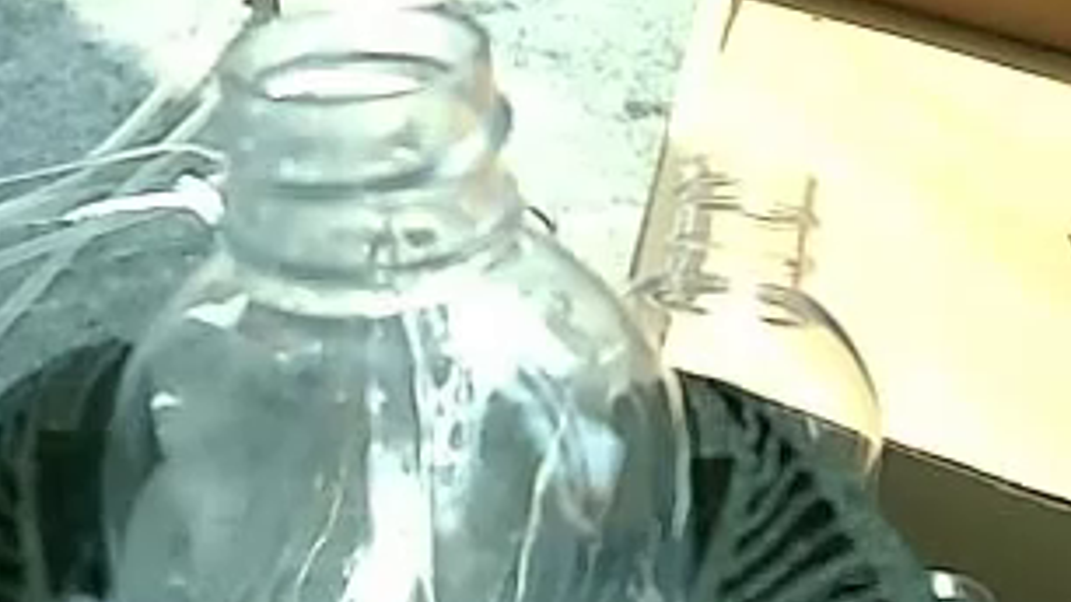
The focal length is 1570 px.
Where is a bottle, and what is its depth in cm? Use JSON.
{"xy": [393, 477], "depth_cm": 10.9}
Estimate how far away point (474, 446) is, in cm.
11.0
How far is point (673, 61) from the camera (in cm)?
33.3
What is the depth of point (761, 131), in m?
0.319
